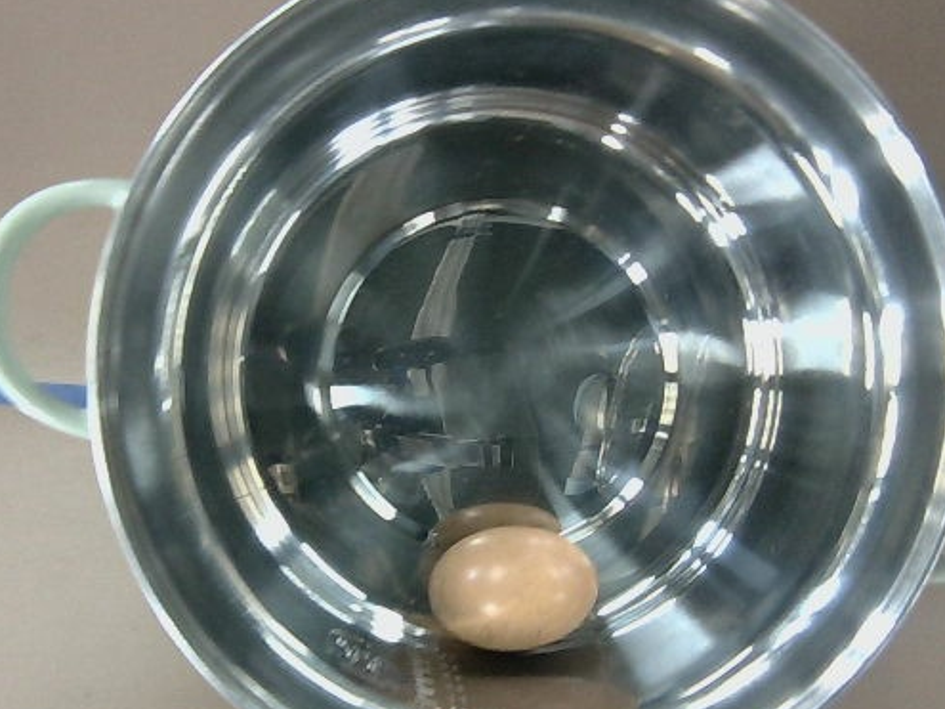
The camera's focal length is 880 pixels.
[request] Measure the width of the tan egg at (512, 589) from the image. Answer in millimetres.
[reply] 58
